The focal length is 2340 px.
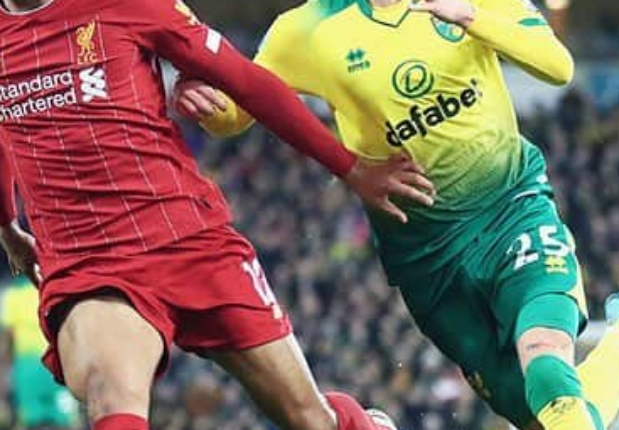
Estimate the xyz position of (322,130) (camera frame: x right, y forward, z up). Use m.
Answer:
(0.04, 7.49, 0.27)

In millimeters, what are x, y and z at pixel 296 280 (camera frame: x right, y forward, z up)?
(-164, 28364, -795)

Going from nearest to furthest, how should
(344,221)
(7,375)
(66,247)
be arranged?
(66,247) < (7,375) < (344,221)

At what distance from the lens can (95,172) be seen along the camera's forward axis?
7414 mm

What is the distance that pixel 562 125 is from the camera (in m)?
31.3

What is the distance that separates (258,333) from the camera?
7.58 meters

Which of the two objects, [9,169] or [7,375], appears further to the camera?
[7,375]

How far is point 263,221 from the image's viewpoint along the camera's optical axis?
98.9ft

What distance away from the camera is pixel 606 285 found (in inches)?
1080

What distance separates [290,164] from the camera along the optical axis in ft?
104

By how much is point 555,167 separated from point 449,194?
2246 centimetres

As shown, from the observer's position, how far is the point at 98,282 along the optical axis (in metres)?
7.33

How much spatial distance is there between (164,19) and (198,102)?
287mm

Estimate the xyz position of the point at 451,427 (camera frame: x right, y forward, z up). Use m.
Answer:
(1.44, 23.93, -2.16)

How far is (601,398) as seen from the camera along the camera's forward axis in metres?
7.98

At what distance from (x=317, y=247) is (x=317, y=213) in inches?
35.3

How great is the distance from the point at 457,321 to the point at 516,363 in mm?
265

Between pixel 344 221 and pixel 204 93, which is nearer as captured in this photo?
pixel 204 93

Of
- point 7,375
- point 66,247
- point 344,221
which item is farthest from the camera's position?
point 344,221

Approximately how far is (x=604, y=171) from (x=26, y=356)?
12532 millimetres

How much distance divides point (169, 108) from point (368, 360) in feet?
60.3

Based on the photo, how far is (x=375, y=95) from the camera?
26.3ft
